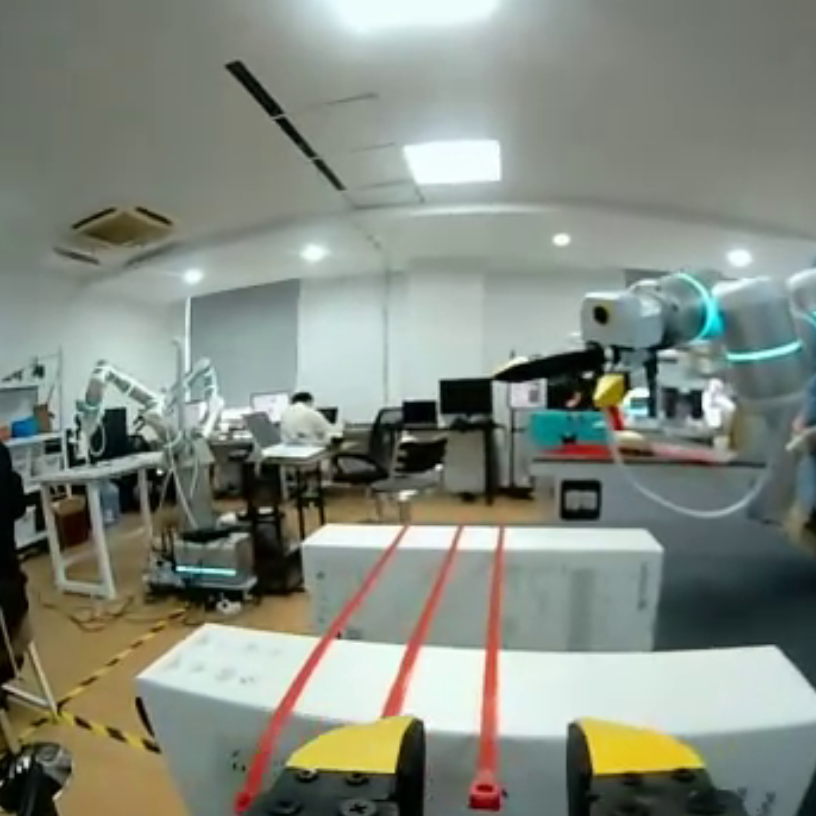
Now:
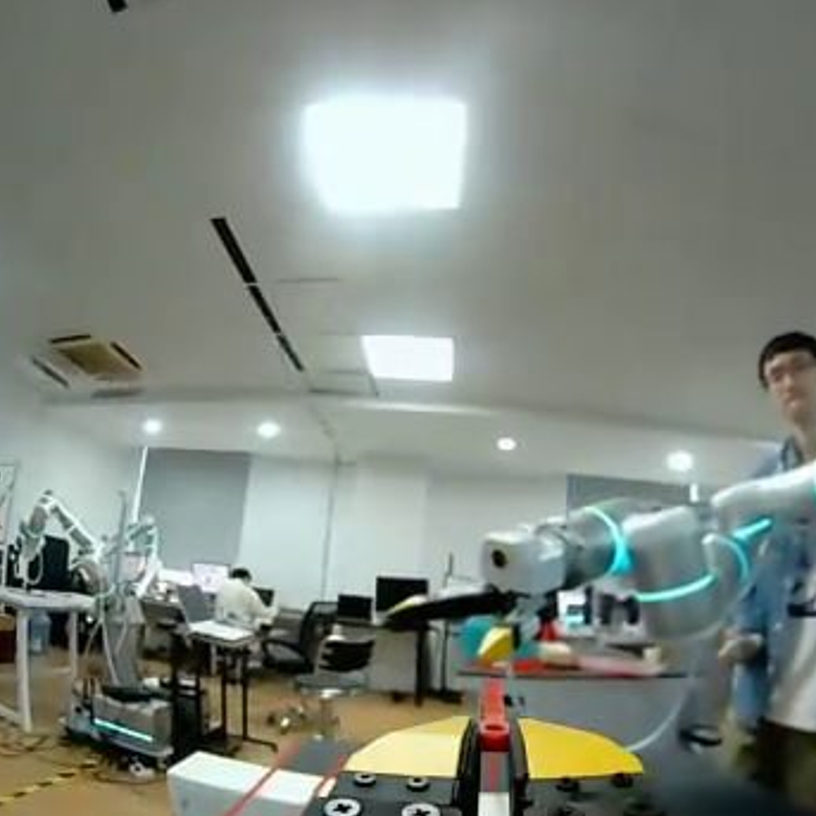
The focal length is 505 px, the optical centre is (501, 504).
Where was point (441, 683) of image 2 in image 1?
[509, 480]
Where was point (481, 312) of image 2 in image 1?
[526, 111]
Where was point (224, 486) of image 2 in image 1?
[276, 314]
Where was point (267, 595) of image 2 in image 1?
[331, 414]
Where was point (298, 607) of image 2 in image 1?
[363, 421]
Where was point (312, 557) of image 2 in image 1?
[372, 369]
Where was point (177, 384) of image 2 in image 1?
[213, 229]
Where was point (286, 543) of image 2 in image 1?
[345, 359]
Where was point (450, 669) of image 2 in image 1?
[520, 463]
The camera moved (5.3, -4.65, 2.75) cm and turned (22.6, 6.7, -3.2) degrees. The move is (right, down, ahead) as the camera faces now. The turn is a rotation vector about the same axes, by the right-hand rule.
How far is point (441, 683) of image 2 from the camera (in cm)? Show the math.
In image 1: (509, 480)
Lens distortion: too large to triangulate
Depth ≈ 477.5 cm
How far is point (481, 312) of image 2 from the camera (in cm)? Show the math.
In image 1: (526, 111)
Lens distortion: too large to triangulate
Depth ≈ 281.0 cm
